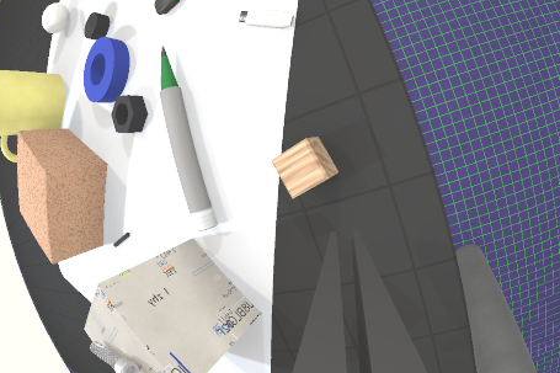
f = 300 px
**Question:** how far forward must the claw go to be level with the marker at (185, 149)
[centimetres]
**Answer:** 8 centimetres

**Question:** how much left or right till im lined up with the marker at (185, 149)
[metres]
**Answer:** 0.11 metres left

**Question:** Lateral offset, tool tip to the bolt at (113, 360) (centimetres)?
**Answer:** 14 centimetres left

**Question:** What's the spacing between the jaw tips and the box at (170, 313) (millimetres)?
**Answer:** 126 millimetres

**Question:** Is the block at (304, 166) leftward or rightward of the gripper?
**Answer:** Left

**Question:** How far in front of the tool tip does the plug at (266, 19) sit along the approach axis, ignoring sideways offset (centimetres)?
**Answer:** 12 centimetres

